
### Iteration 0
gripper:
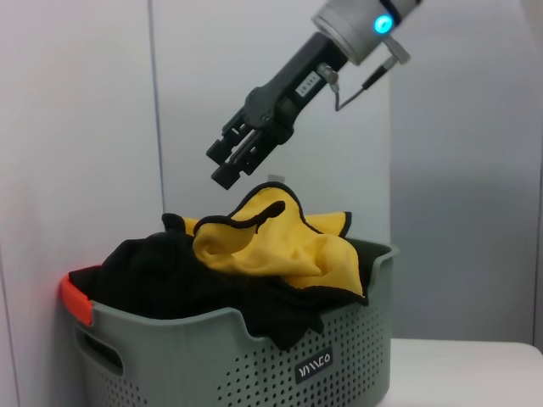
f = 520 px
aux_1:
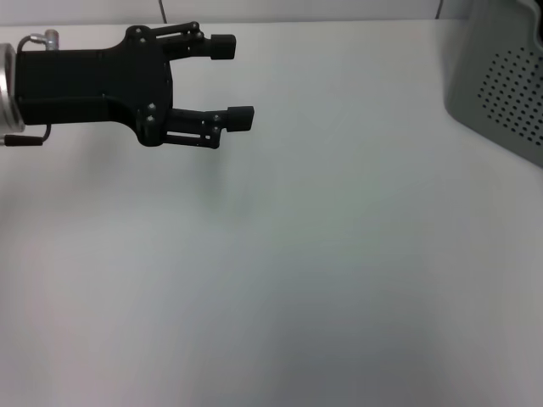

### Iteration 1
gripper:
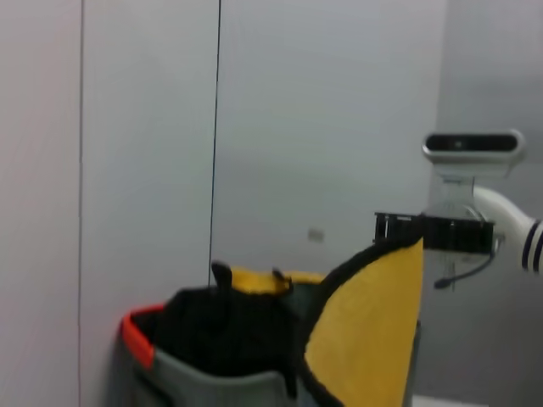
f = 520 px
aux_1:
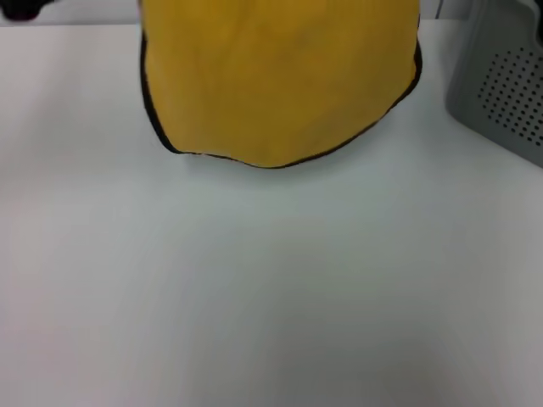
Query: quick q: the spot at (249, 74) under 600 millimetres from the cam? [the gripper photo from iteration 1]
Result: No.
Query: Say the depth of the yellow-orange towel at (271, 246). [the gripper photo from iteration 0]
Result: It's 584 millimetres away.
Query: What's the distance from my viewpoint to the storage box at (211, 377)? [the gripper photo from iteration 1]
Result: 515 millimetres or so.
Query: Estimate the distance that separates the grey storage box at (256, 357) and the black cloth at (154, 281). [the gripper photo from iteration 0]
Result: About 131 millimetres, straight-line.
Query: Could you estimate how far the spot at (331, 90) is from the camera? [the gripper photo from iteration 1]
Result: It's about 896 millimetres away.
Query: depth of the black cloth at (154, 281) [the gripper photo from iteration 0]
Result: It's roughly 531 millimetres from the lens.
